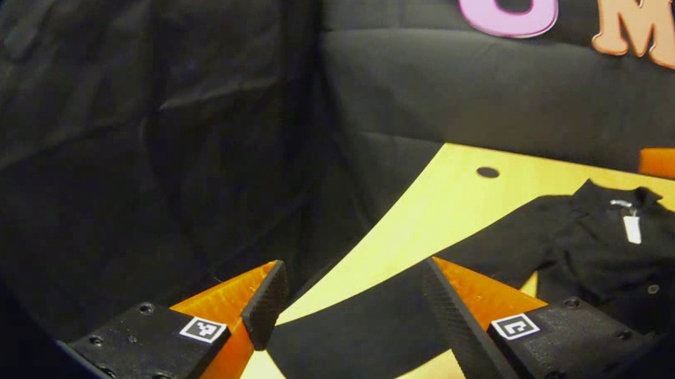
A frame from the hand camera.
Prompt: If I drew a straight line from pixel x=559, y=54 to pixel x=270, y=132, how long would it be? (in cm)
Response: About 75.2 cm

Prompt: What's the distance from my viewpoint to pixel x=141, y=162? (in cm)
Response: About 33.1 cm

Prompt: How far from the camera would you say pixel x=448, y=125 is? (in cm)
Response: About 67.2 cm

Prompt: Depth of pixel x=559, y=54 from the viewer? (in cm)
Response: About 39.0 cm

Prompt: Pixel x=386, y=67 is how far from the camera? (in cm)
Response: About 67.8 cm

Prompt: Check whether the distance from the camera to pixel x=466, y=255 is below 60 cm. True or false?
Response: True

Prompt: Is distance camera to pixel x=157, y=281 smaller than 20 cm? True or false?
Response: False

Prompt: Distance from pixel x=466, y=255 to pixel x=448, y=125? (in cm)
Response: About 48.8 cm

